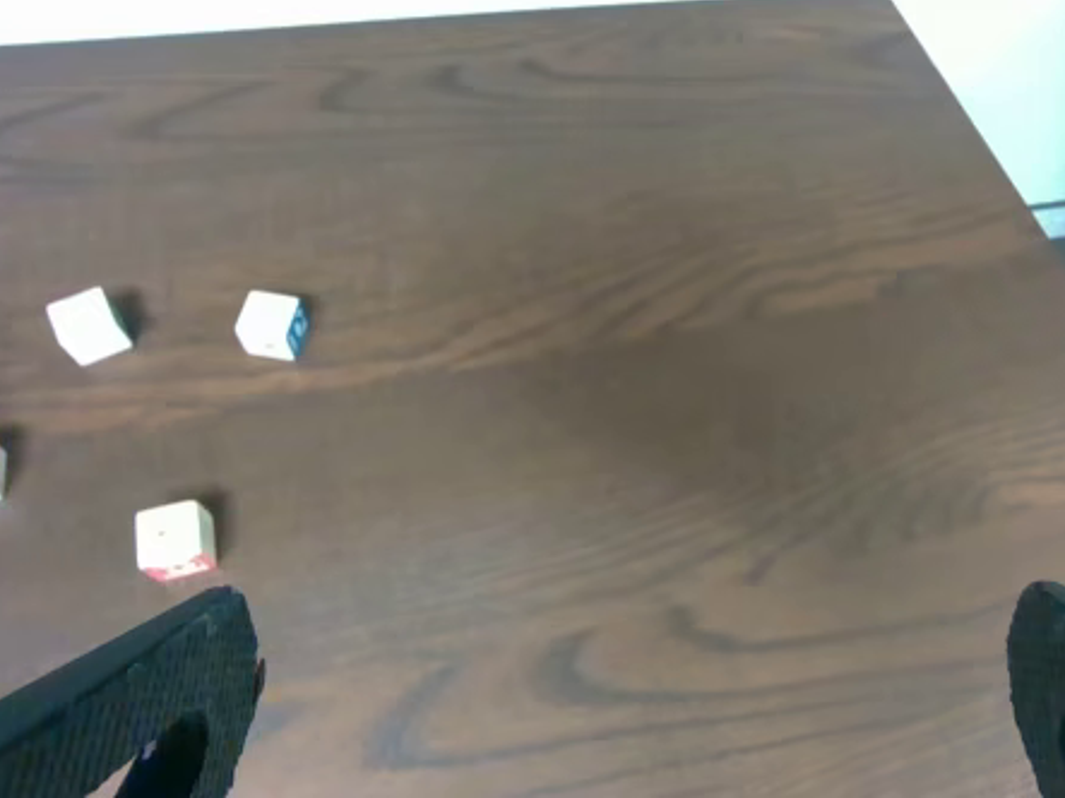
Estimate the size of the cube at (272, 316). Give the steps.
True size ≈ 4.1 cm
Edge pixels: (266, 357), (277, 293)
Apparent size = sqrt((277 - 266)^2 + (357 - 293)^2) = 65 px
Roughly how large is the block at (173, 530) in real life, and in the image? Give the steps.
True size ≈ 4.0 cm
Edge pixels: (171, 504), (179, 579)
Apparent size = sqrt((179 - 171)^2 + (579 - 504)^2) = 75 px
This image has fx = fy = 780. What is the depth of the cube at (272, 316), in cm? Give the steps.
Depth = focal length * true size / apparent size = 780 * 4.1 / 65 = 49.2 cm
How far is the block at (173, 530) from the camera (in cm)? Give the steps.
Depth = focal length * true size / apparent size = 780 * 4.0 / 75 = 41.6 cm
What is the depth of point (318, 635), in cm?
42.2
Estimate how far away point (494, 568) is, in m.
0.452
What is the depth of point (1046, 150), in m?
1.164
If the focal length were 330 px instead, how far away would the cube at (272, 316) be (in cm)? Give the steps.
Depth = focal length * true size / apparent size = 330 * 4.1 / 65 = 20.8 cm
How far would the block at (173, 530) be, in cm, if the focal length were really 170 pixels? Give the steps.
Depth = focal length * true size / apparent size = 170 * 4.0 / 75 = 9.1 cm
